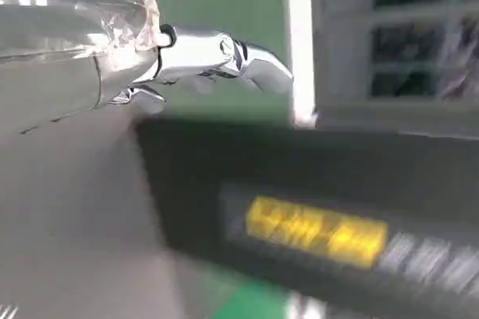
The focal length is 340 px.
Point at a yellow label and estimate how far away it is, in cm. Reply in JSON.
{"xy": [333, 234], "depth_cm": 23.1}
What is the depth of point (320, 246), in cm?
24.2
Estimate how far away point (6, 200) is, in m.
0.23
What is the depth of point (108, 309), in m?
0.32
